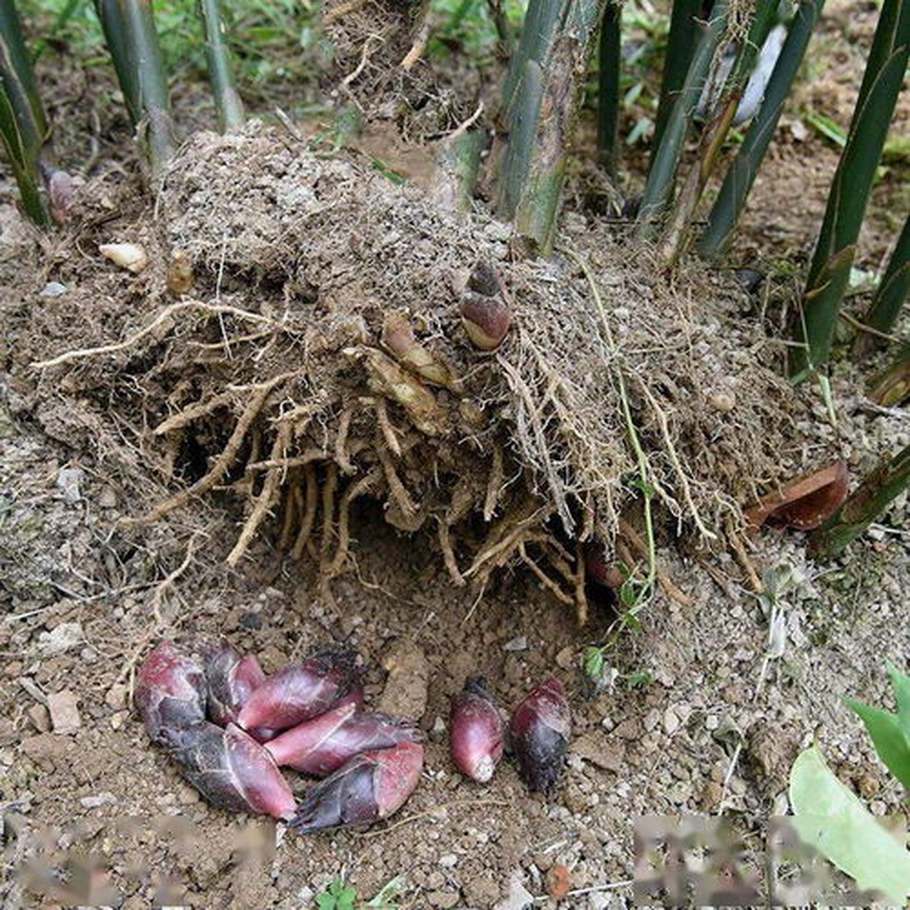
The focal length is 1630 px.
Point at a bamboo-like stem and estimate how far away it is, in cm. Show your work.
Position in the image: (519, 139)
Endpoints: (505, 219), (535, 60)
Apparent span = √((535 - 505)² + (219 - 60)²) = 162 px
Physical span ≈ 7.1 cm
Depth = focal length × physical span / apparent span = 1630 × 7.1 / 162 = 71.4 cm
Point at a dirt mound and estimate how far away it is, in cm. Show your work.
Position in the image: (370, 408)
Endpoints: (53, 299), (779, 452)
Apparent span = √((779 - 53)² + (452 - 299)²) = 742 px
Physical span ≈ 32.5 cm
Depth = focal length × physical span / apparent span = 1630 × 32.5 / 742 = 71.4 cm
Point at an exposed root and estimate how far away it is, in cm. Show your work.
Position in the image: (150, 330)
Endpoints: (31, 364), (272, 319)
Apparent span = √((272 - 31)² + (364 - 319)²) = 245 px
Physical span ≈ 10.5 cm
Depth = focal length × physical span / apparent span = 1630 × 10.5 / 245 = 69.9 cm
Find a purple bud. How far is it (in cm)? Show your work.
Position in the image: (337, 739)
Endpoints: (272, 754), (412, 727)
Apparent span = √((412 - 272)² + (754 - 727)²) = 143 px
Physical span ≈ 6.0 cm
Depth = focal length × physical span / apparent span = 1630 × 6.0 / 143 = 68.4 cm
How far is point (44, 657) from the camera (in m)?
0.700
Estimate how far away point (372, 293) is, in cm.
68.9
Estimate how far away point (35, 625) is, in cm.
70.9
